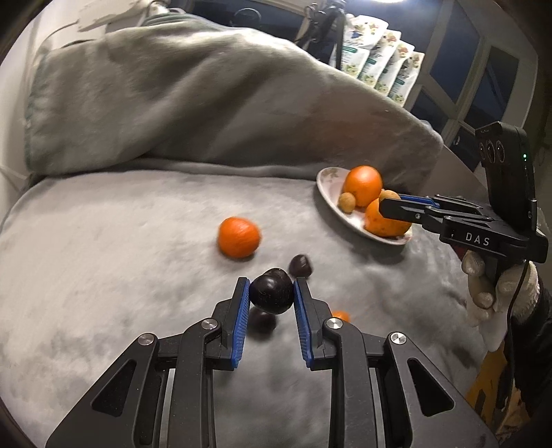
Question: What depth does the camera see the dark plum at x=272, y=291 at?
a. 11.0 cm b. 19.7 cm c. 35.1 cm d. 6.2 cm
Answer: a

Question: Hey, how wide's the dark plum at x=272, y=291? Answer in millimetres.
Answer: 26 mm

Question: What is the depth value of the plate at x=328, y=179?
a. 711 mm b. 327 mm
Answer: b

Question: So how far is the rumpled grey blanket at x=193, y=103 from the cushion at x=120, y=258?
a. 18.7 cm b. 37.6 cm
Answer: a

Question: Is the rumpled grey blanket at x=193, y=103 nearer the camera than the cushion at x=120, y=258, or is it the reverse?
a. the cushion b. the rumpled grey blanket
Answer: a

